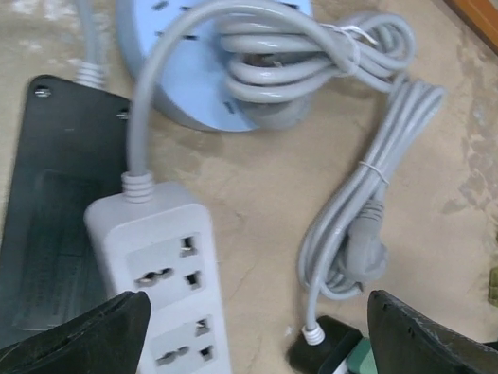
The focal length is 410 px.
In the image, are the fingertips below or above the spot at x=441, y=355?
Above.
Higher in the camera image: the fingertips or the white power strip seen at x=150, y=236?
The white power strip seen at x=150, y=236.
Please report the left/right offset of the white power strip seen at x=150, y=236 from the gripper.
4.8 cm to the left.
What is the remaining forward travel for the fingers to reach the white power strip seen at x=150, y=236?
Approximately 3.6 cm.
